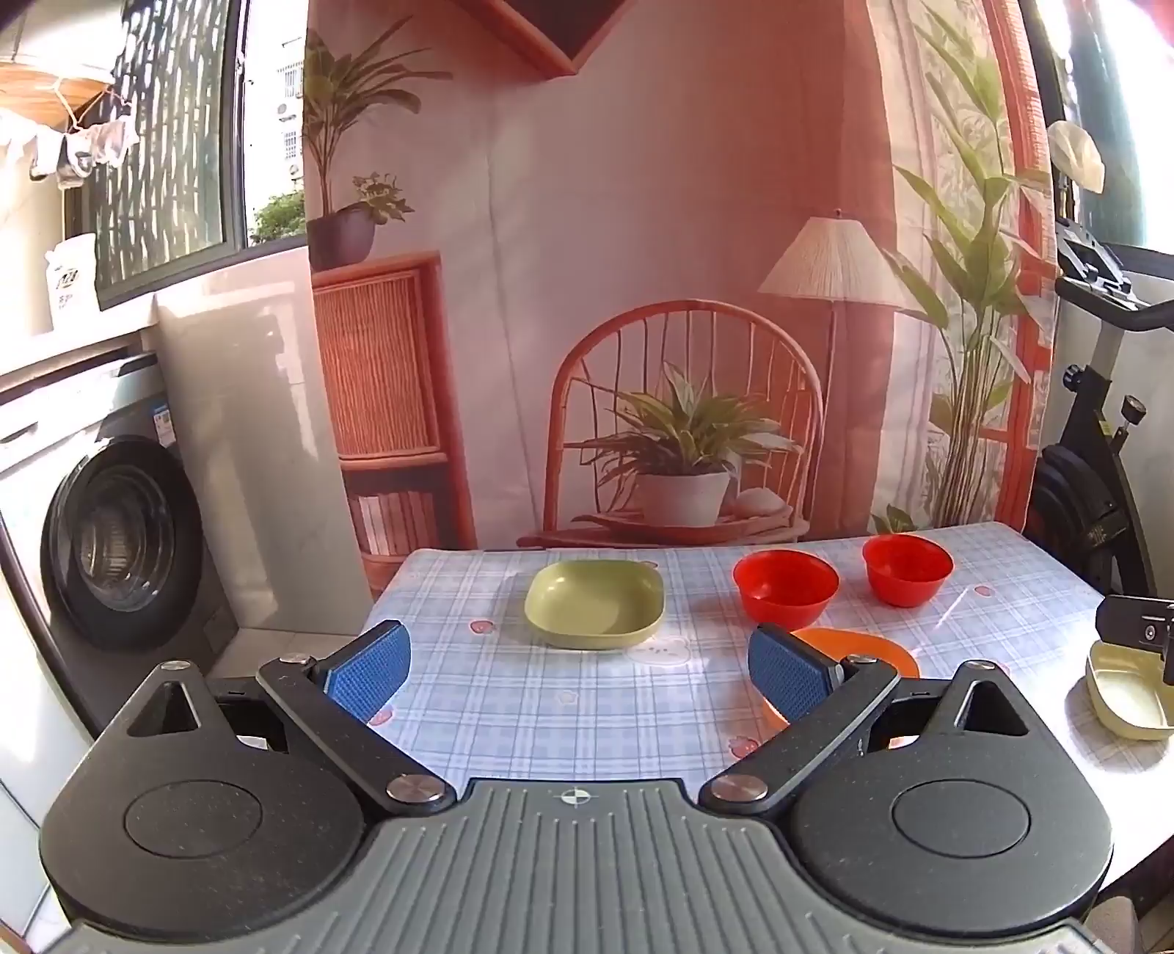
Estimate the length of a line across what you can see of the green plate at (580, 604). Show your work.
True span: about 14.9 cm
Opposite edges: (524, 605), (663, 605)
Apparent span = 663 - 524 = 139 px
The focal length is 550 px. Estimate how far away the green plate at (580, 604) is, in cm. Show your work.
Depth = focal length * true span / apparent span = 550 * 14.9 / 139 = 59.0 cm
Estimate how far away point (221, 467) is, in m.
1.214
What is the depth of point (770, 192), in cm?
63.5
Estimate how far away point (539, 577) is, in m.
0.623
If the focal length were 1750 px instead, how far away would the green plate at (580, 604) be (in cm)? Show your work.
Depth = focal length * true span / apparent span = 1750 * 14.9 / 139 = 187.6 cm
